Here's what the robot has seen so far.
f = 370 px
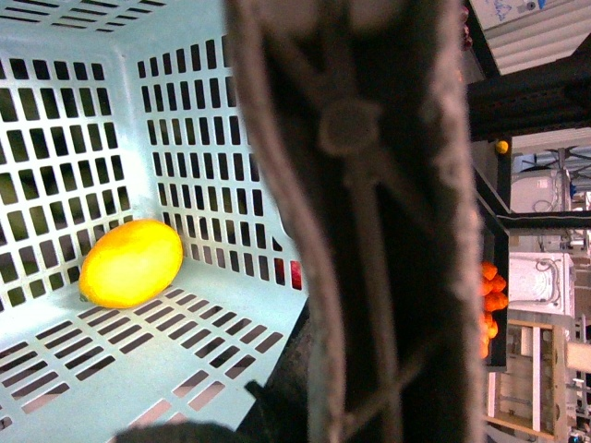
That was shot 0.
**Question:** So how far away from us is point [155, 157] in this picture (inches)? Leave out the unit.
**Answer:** 12.8

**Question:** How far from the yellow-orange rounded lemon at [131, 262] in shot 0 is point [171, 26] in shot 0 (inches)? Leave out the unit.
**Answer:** 7.1

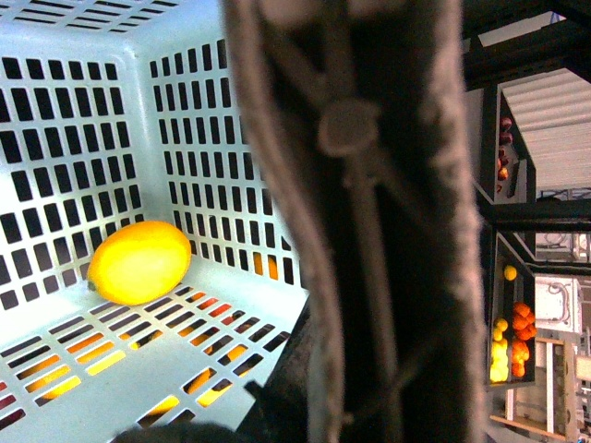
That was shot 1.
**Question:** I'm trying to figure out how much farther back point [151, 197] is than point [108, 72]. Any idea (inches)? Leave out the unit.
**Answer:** 2.0

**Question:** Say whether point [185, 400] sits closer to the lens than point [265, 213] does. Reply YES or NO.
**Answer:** YES

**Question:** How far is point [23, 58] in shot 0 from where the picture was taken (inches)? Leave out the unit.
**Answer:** 9.8

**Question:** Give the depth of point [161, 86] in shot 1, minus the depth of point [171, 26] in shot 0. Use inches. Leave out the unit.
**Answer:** 1.5

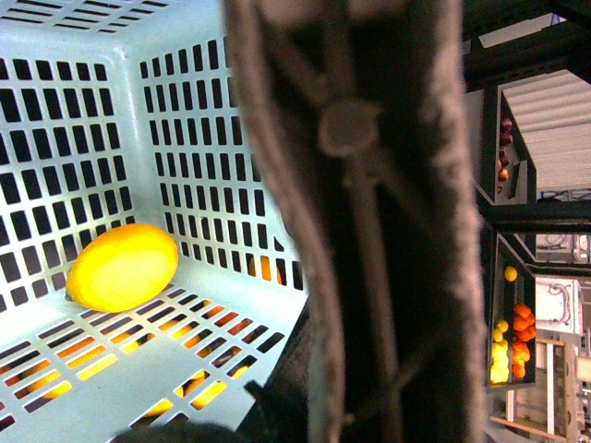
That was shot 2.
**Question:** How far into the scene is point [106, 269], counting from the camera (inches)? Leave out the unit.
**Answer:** 11.0

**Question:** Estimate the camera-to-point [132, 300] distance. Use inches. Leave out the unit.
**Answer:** 11.6

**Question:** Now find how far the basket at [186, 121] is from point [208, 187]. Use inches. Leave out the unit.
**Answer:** 2.1

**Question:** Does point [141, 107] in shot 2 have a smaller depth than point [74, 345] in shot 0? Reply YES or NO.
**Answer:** NO

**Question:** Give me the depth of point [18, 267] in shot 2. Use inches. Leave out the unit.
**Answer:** 10.5

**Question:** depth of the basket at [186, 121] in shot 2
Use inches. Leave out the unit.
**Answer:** 11.3

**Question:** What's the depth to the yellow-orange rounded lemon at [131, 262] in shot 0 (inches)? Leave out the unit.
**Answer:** 11.7

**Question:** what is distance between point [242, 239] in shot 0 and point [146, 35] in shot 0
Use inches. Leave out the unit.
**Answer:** 6.7

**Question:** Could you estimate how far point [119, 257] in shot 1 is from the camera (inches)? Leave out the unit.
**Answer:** 11.3

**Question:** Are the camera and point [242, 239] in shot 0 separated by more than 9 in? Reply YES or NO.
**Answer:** YES

